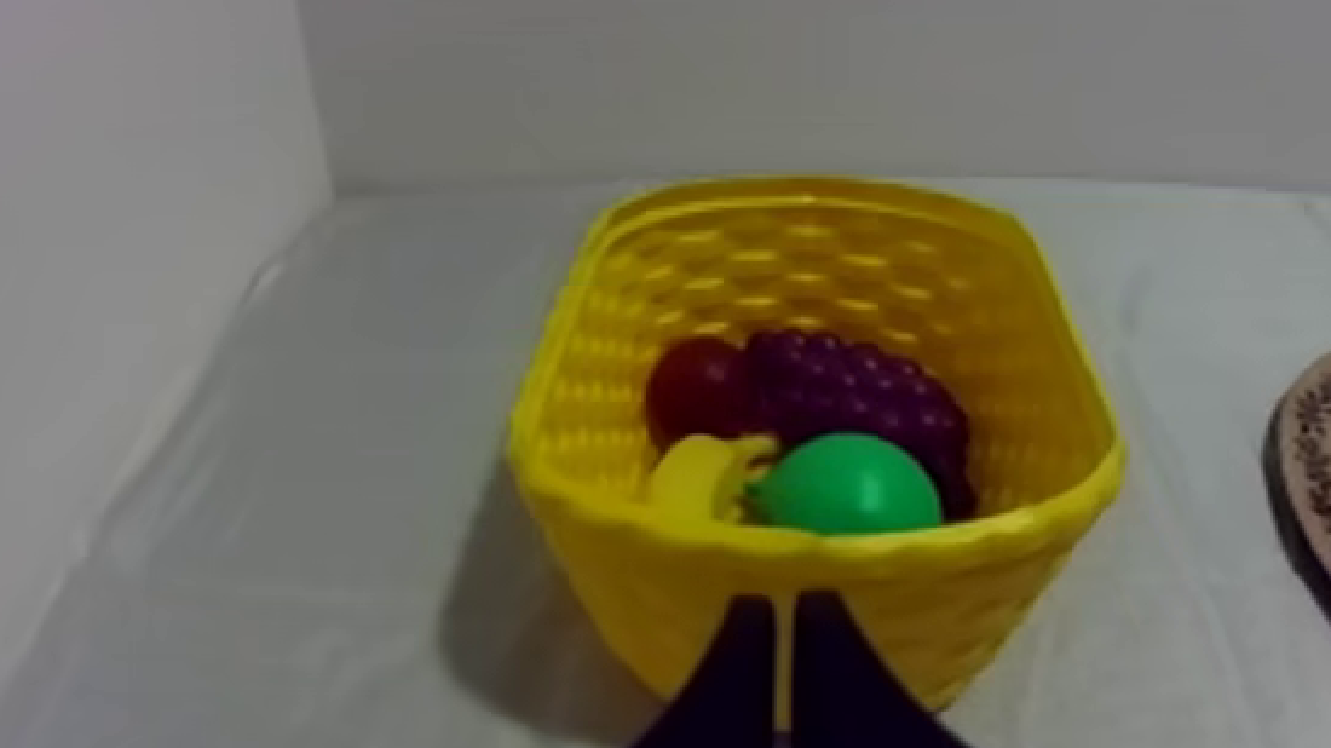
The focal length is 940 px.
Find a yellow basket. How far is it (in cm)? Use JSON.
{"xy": [889, 265], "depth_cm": 42.4}
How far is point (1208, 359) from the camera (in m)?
0.47
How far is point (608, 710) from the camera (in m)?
0.32
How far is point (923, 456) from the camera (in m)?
0.38
